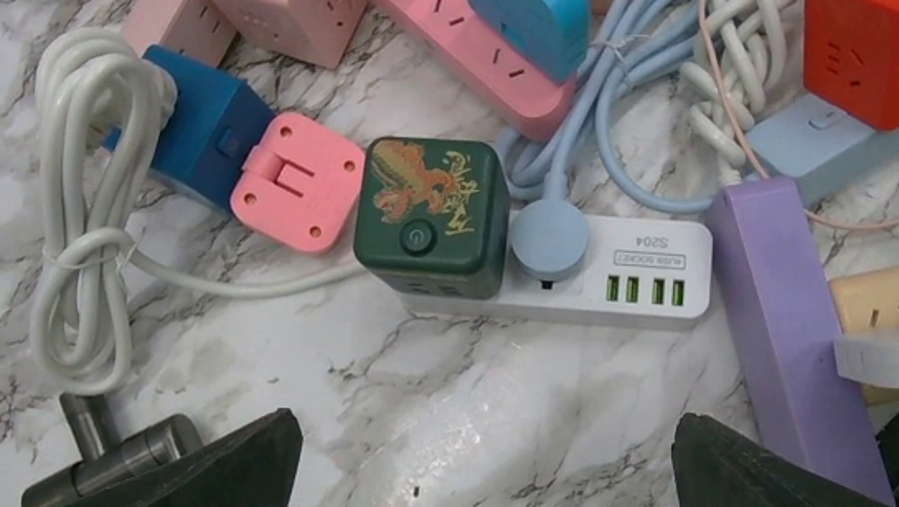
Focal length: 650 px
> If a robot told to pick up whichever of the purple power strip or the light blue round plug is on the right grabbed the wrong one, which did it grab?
The light blue round plug
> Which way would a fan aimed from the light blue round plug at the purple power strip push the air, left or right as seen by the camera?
Right
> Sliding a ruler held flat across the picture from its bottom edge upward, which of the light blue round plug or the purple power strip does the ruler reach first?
The purple power strip
